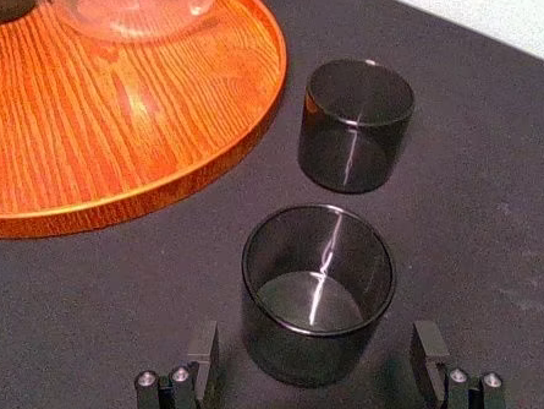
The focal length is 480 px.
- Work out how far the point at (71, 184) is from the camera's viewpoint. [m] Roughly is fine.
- 0.29 m.
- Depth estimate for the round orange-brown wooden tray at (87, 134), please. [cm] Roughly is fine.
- 32 cm.
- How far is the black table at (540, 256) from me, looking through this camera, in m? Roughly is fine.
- 0.28 m.
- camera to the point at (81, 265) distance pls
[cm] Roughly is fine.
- 26 cm.
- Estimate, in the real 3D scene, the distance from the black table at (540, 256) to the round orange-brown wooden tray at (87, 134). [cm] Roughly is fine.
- 30 cm.
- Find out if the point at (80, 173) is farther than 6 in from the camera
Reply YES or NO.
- YES.
